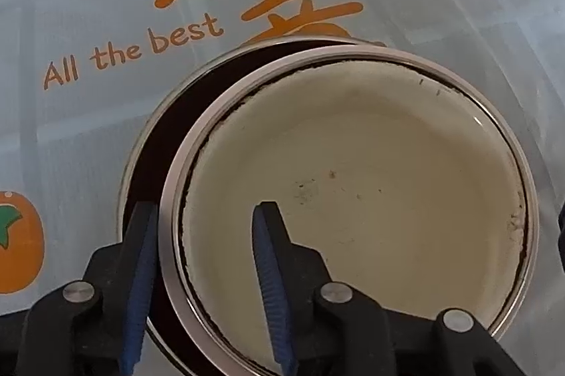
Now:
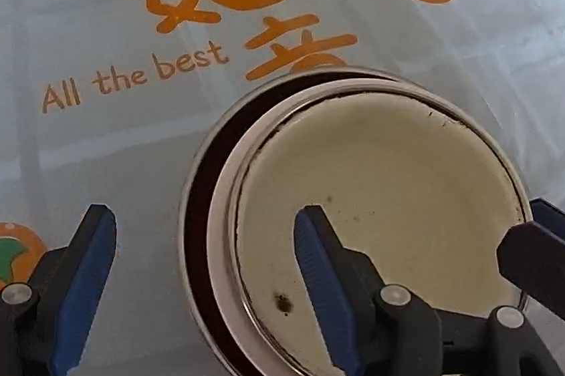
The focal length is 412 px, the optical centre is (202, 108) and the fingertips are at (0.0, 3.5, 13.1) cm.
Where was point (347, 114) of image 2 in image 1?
[328, 84]
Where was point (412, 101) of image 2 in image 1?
[402, 68]
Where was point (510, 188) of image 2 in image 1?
[514, 171]
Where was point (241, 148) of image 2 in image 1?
[203, 121]
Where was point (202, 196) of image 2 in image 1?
[157, 172]
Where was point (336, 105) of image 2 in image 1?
[314, 75]
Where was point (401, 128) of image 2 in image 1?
[391, 100]
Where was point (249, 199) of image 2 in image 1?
[204, 174]
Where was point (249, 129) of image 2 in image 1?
[215, 100]
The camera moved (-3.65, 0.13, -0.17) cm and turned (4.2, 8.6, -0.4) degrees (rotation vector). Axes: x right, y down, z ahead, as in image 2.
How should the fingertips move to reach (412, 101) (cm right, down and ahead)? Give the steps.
Same point in image 1: (402, 68)
Lens distortion: too large to triangulate
Depth ~ 14.0 cm
Right of the camera ~ 7.9 cm
Down from the camera ~ -0.3 cm
Offset = (right, down, depth) - fingertips = (7.9, -0.3, 14.0) - (0.0, 3.5, 13.1) = (7.9, -3.8, 0.9) cm
Is that point where the fingertips would close? no
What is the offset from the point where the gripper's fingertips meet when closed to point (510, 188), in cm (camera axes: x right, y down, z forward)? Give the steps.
Same point in image 1: (514, 171)
Lens distortion: too large to triangulate
Depth ~ 11.9 cm
Right of the camera ~ 11.4 cm
Down from the camera ~ 3.0 cm
Offset = (right, down, depth) - fingertips = (11.4, 3.0, 11.9) - (0.0, 3.5, 13.1) = (11.4, -0.5, -1.2) cm
Is that point where the fingertips would close? no
